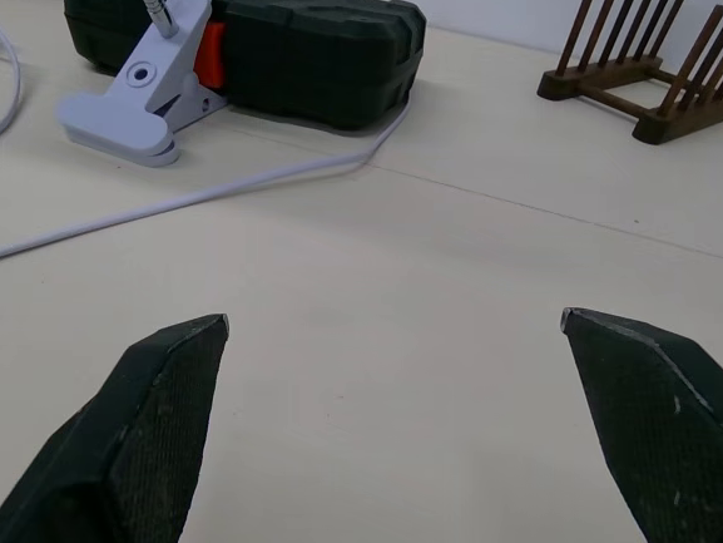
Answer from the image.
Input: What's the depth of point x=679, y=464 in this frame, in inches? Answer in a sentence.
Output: In camera coordinates, point x=679, y=464 has a depth of 2.7 in.
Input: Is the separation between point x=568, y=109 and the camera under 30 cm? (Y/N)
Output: N.
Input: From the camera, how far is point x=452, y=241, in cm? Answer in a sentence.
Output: Measured from the camera, point x=452, y=241 is 25.9 cm away.
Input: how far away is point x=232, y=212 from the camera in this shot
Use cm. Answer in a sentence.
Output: From the viewpoint of this photo, point x=232, y=212 is 25.2 cm away.
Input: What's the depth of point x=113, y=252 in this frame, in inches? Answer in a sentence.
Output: From the lens, point x=113, y=252 is about 8.5 in away.
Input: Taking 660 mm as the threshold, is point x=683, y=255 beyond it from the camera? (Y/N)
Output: N.
